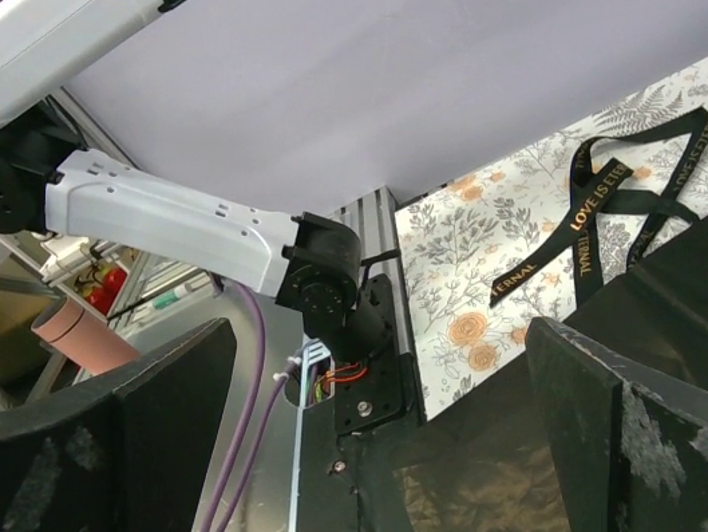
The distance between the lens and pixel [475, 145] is 74 cm.
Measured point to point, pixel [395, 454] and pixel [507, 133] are 49 cm apart.
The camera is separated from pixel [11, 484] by 6 cm.
